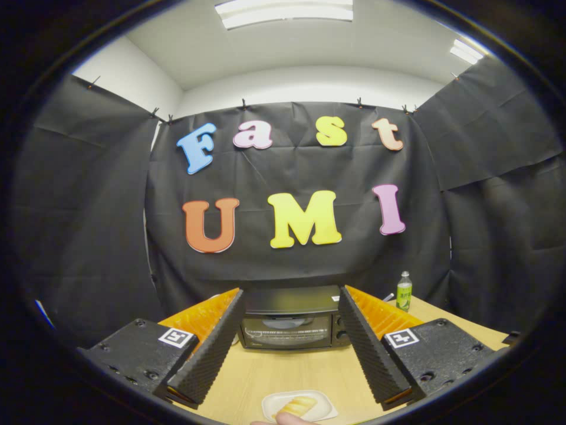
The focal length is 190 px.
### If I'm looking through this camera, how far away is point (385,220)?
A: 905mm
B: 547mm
A: 905mm

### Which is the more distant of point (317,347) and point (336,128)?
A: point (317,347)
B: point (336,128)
B: point (336,128)

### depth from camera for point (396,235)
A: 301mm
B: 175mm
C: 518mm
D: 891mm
D: 891mm

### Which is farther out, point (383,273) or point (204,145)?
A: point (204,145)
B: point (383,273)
A: point (204,145)

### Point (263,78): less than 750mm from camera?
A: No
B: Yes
A: No

